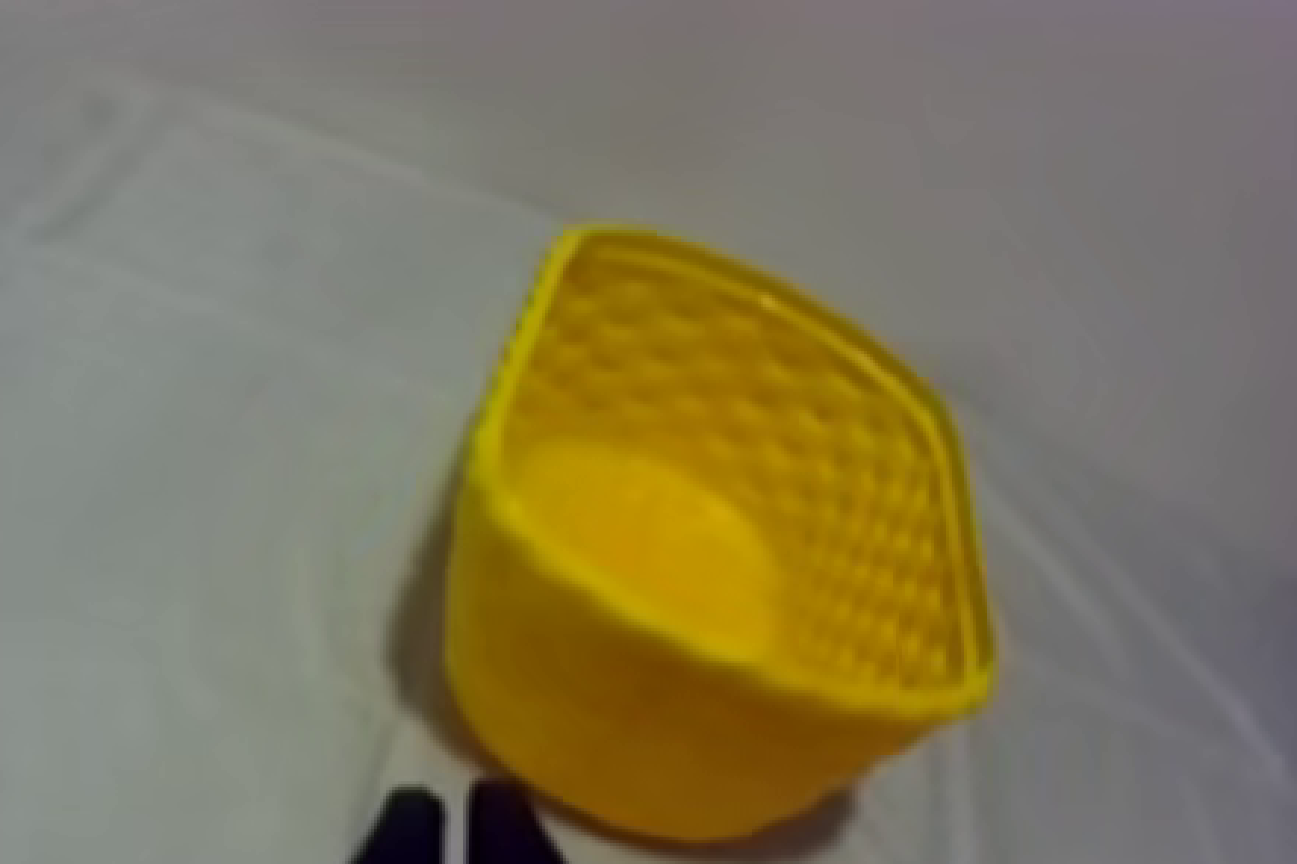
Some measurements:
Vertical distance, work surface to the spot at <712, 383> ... 5.3 cm
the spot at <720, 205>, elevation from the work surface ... 4.7 cm
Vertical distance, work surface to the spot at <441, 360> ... 0.0 cm
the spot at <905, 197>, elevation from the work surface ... 10.0 cm
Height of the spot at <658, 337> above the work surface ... 6.4 cm
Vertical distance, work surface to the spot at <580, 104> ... 7.0 cm
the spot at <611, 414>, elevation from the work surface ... 2.3 cm
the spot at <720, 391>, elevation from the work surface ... 5.1 cm
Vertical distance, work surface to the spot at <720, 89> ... 11.0 cm
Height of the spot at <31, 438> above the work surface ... 0.0 cm
